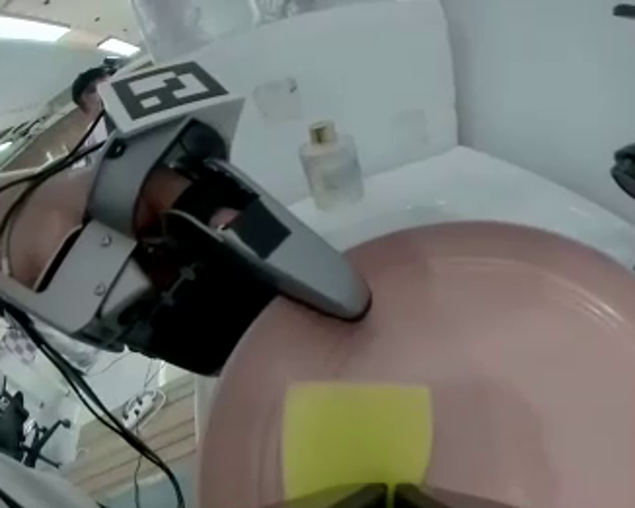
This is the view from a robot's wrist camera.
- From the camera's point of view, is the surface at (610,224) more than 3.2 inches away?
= Yes.
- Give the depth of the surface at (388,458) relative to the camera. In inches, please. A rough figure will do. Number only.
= 4
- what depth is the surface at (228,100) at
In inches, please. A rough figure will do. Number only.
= 6
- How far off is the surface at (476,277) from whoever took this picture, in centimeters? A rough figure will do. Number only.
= 15
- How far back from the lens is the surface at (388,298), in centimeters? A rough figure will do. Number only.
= 16
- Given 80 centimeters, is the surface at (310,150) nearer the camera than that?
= Yes.
